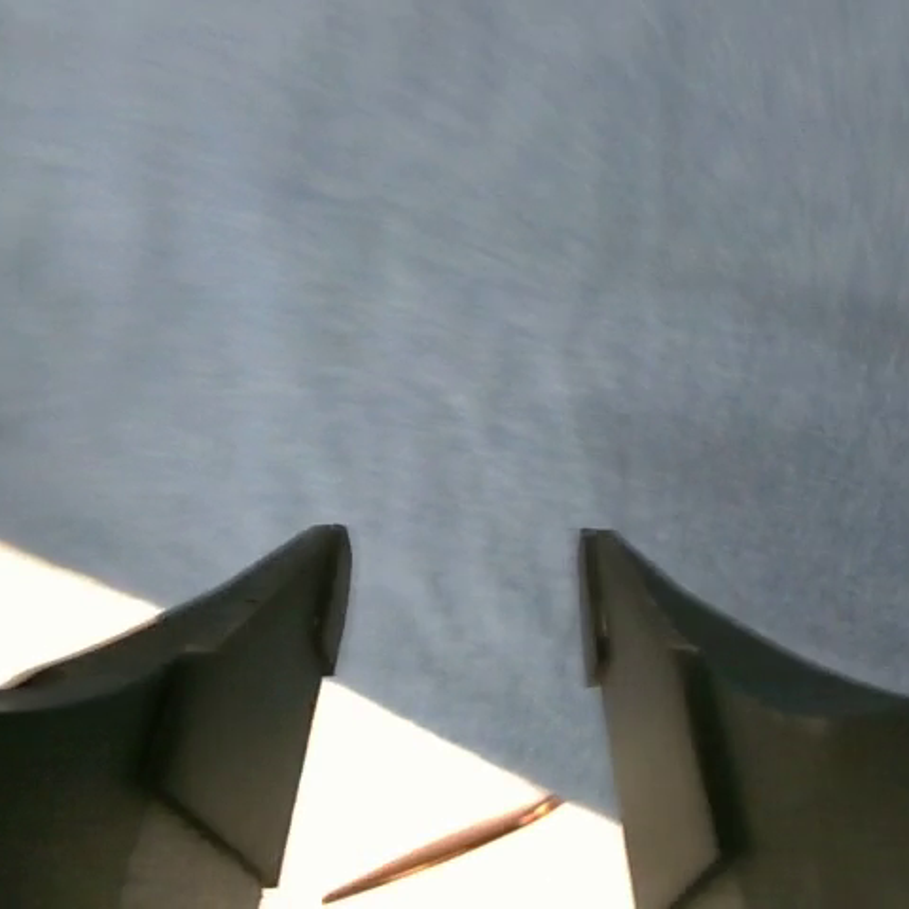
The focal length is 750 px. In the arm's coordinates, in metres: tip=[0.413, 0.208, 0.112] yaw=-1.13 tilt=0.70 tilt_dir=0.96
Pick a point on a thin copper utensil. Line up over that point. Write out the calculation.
Thin copper utensil: pixel (483, 832)
Where the gripper would land: (584, 440)
Error right in the picture ≈ -0.036 m
Error up in the picture ≈ -0.168 m
Picture right, in the arm's axes = (cos(yaw), sin(yaw)) = (cos(-1.13), sin(-1.13)) = (0.427, -0.904)
Picture up, in the arm's axes = (-sin(yaw), cos(yaw)) = (0.904, 0.427)
Move = error right * picture right + error up * picture up = -0.036 * (0.427, -0.904) + (-0.168) * (0.904, 0.427) = (-0.167, -0.039) m
Target = tip + move = (0.413, 0.208) + (-0.167, -0.039) = (0.246, 0.169) m
Length of the move = sqrt((-0.167)^2 + (-0.039)^2) = 0.171 m
Already lined up (within 0.02 m)? 0.171 >= 0.02, so no
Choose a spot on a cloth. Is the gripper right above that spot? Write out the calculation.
Cloth: pixel (466, 283)
Where the gripper would land: (584, 440)
Error right in the picture ≈ -0.037 m
Error up in the picture ≈ 0.045 m
Picture right, in the arm's axes = (cos(yaw), sin(yaw)) = (cos(-1.13), sin(-1.13)) = (0.427, -0.904)
Picture up, in the arm's axes = (-sin(yaw), cos(yaw)) = (0.904, 0.427)
Move = error right * picture right + error up * picture up = -0.037 * (0.427, -0.904) + 0.045 * (0.904, 0.427) = (0.025, 0.053) m
Target = tip + move = (0.413, 0.208) + (0.025, 0.053) = (0.438, 0.261) m
Length of the move = sqrt(0.025^2 + 0.053^2) = 0.059 m
Lined up (within 0.02 m)? 0.059 >= 0.02, so no
